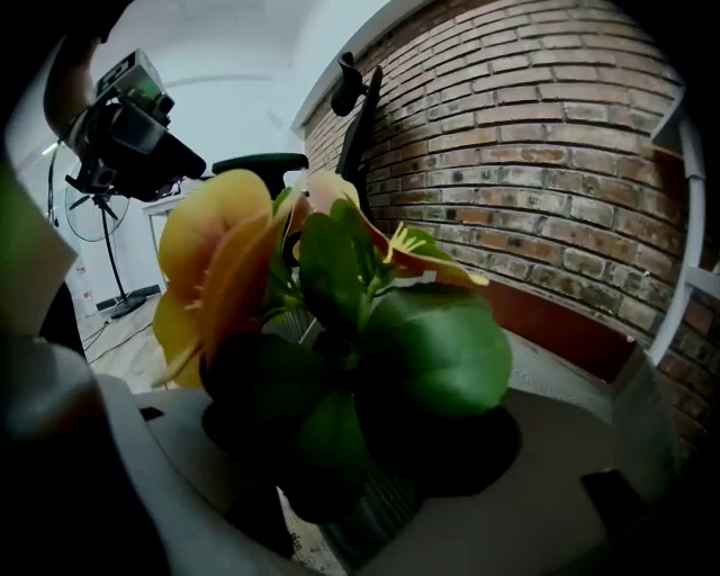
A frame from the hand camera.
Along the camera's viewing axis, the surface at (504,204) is 340 mm out.
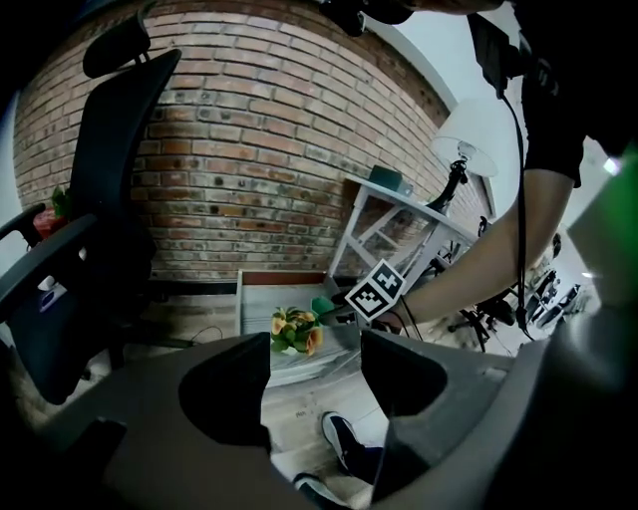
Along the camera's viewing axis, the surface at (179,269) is 602 mm out.
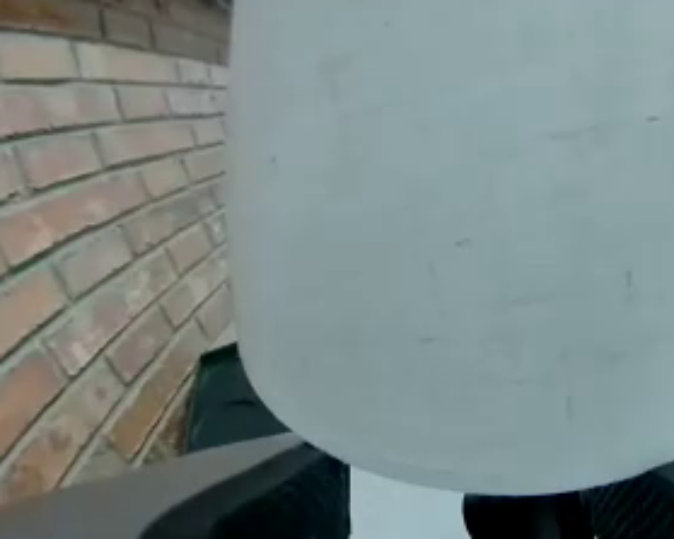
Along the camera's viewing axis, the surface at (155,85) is 586 mm out.
